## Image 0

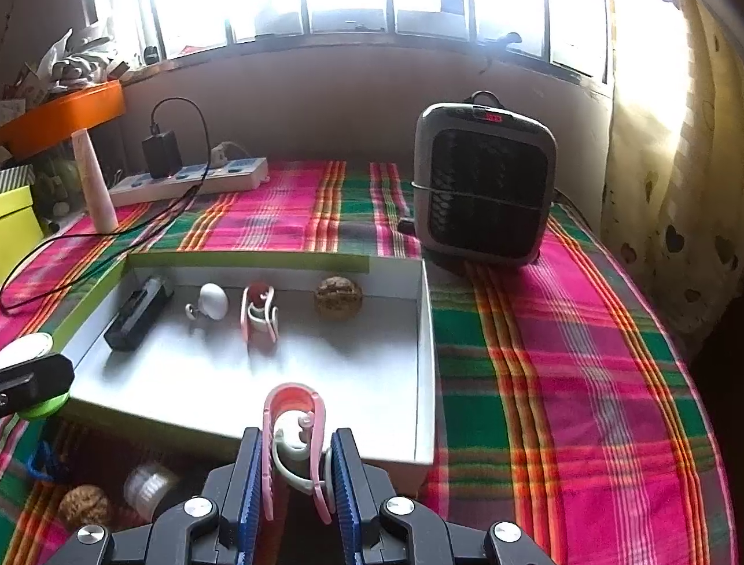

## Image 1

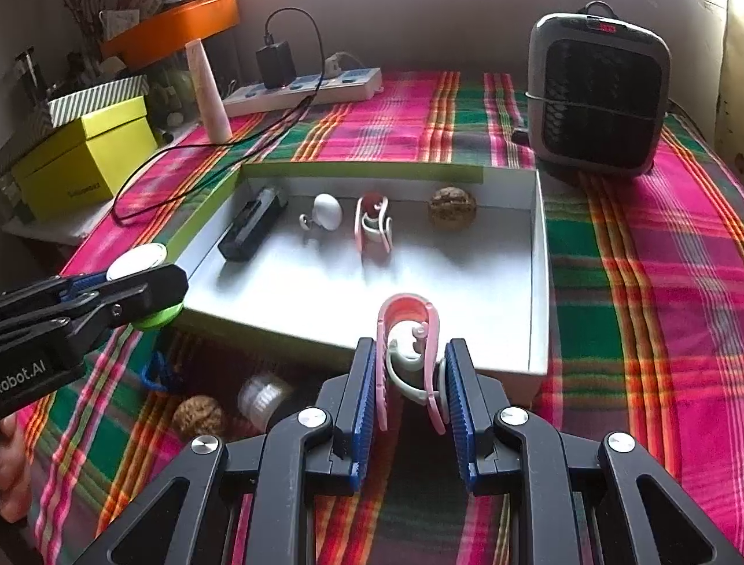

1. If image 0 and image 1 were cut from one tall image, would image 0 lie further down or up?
up
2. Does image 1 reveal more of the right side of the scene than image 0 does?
no
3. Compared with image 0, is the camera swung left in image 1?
yes
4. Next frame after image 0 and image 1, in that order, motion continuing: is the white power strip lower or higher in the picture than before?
higher
